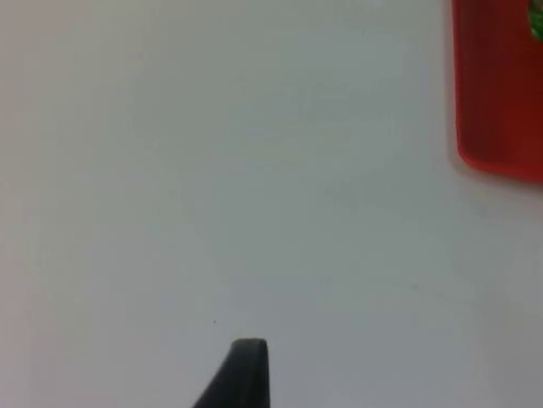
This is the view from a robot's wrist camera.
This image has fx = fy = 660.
Tell me how far into the scene the spot at (276,364) sits, measured from the camera.
1) 42.8 centimeters 2) 82.1 centimeters 3) 22.3 centimeters 4) 11.6 centimeters
Answer:
1
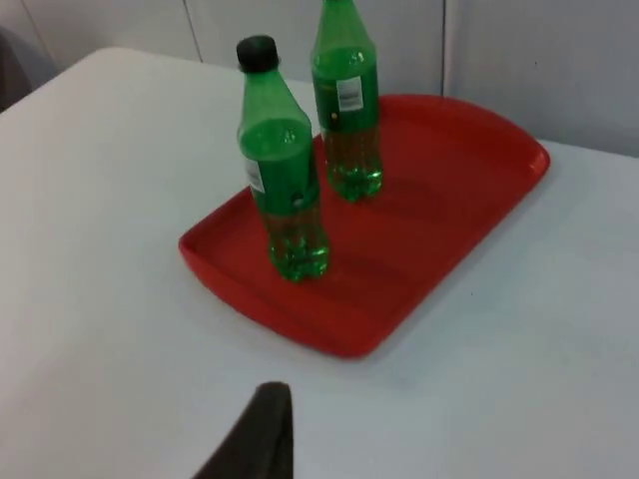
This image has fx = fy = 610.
Tell me how far into the scene the spot at (473,43) sits, measured from the camera.
1) 45.6 centimeters 2) 19.2 centimeters 3) 70.1 centimeters 4) 29.6 centimeters
Answer:
3
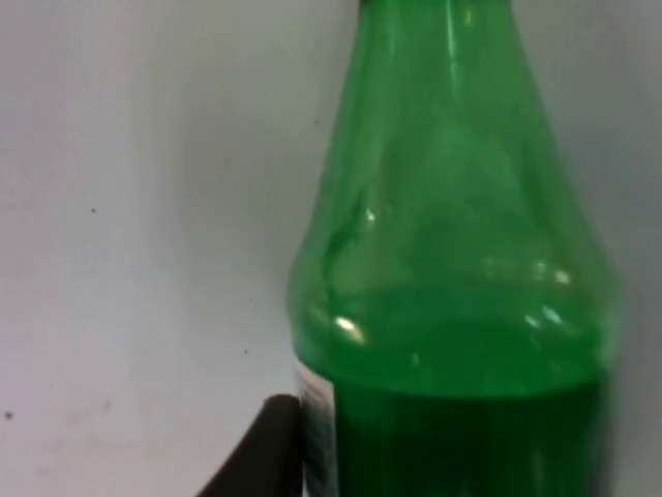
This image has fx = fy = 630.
Tell me how far into the scene the spot at (59,101) sits, measured from the camera.
1) 15.1 centimeters 2) 33.0 centimeters
Answer:
1
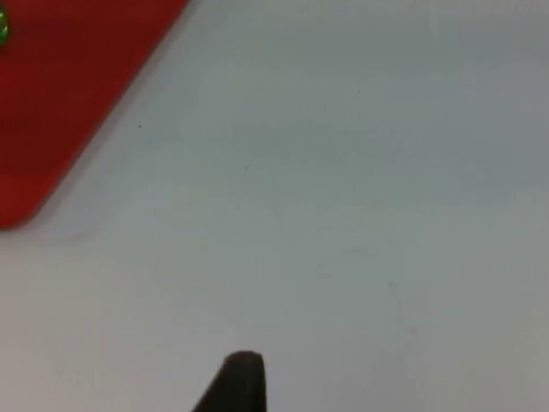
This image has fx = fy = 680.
Tell me how far into the scene the spot at (157,296) sits, measured from the camera.
1) 72.3 centimeters 2) 45.6 centimeters 3) 28.7 centimeters 4) 18.1 centimeters
Answer:
2
